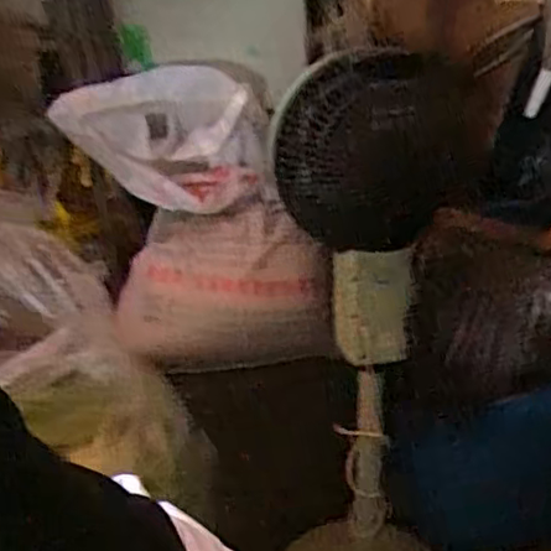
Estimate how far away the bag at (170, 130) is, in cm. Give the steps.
Edge pixels: (46, 114), (267, 114)
True size ≈ 31.9 cm
Size in pixels = 267 − 46 = 221 px
Focal length ≈ 760 px
Distance = focal length × true size / size in pixels = 760 × 31.9 / 221 = 109.7 cm
